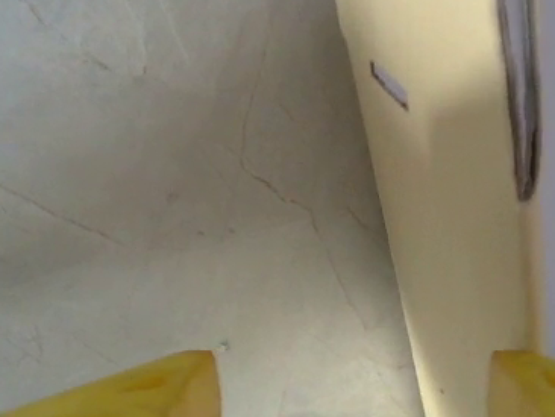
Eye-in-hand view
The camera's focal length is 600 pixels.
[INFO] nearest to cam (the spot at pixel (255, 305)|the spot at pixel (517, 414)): The spot at pixel (517, 414).
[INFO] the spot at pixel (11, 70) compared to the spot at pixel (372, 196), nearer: The spot at pixel (11, 70).
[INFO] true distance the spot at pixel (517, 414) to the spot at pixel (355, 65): 0.17 m.
